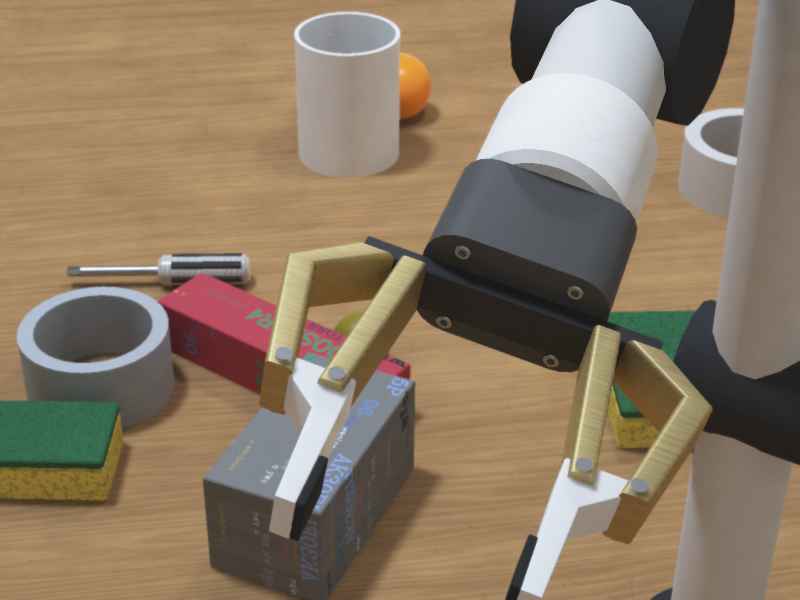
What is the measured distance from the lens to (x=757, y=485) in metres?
0.672

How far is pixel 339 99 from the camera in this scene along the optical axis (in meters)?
1.175

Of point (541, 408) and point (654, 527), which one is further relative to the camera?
point (541, 408)

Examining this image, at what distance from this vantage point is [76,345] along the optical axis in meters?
0.999

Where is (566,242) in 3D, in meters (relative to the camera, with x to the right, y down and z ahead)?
(0.048, -0.017, 0.426)

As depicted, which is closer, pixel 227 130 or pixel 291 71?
pixel 227 130

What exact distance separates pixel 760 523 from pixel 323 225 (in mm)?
543

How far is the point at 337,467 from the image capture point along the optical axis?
2.659 feet

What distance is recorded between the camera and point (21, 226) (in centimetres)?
114.7

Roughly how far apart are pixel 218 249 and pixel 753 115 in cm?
61.0

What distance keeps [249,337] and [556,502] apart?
60.0 centimetres

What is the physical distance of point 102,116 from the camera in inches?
51.25

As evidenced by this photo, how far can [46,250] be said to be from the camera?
1.118 m

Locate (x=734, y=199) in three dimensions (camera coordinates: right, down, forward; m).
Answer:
(0.137, -0.041, 0.608)

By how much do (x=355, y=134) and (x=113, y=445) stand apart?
0.393 meters

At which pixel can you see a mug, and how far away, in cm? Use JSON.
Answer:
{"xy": [348, 93], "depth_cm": 117.1}

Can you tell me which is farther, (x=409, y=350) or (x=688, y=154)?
(x=688, y=154)

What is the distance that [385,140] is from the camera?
121.0 cm
